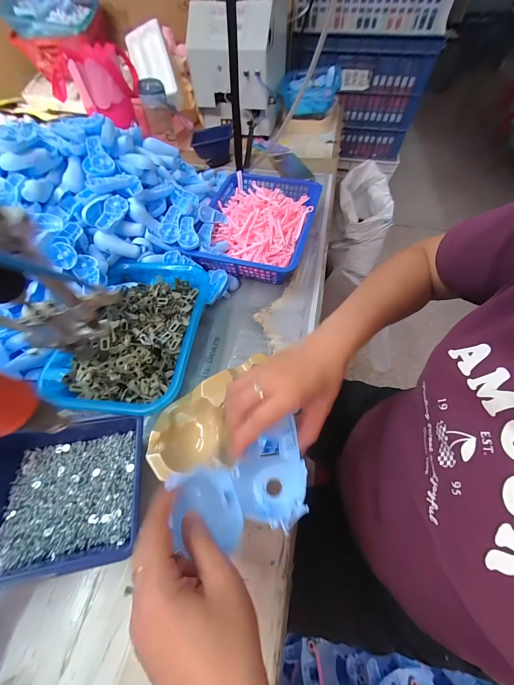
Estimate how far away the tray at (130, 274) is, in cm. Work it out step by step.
Edge pixels: (40, 394), (206, 273)
True size ≈ 31.4 cm
Size in pixels = √((206 − 40)² + (394 − 273)²) = 205 px
Focal length ≈ 270 px
Distance from the camera = focal length × true size ÷ size in pixels = 270 × 31.4 ÷ 205 = 41.4 cm
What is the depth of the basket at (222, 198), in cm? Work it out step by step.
Edge pixels: (268, 175), (236, 277)
True size ≈ 21.9 cm
Size in pixels = √((268 − 236)² + (277 − 175)²) = 107 px
Distance from the camera = focal length × true size ÷ size in pixels = 270 × 21.9 ÷ 107 = 55.3 cm
